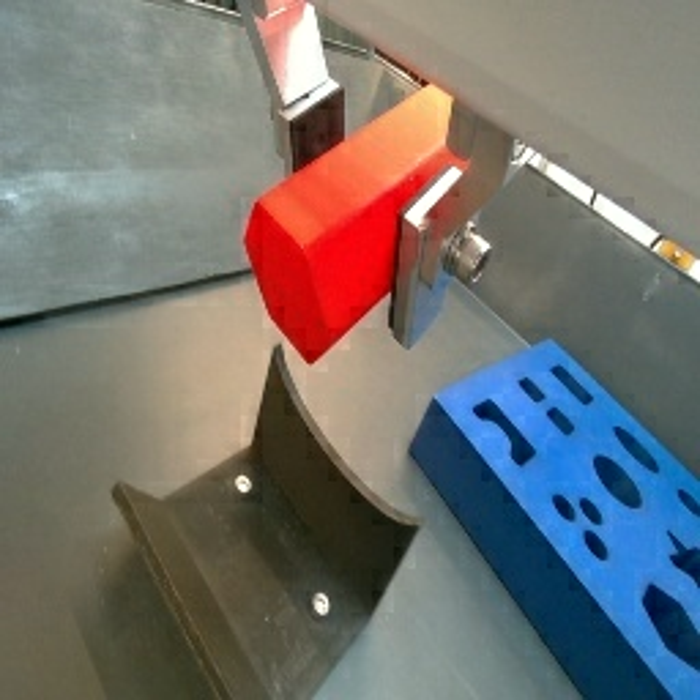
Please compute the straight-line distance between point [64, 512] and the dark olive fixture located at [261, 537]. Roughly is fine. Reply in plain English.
The straight-line distance between point [64, 512] and the dark olive fixture located at [261, 537] is 11cm.
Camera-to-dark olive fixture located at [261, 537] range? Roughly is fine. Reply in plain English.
The range from the camera to the dark olive fixture located at [261, 537] is 26cm.
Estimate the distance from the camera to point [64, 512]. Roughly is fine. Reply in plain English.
Point [64, 512] appears at a camera distance of 24cm.
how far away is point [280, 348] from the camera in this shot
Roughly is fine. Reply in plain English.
Seen from the camera, point [280, 348] lies at a depth of 27cm.
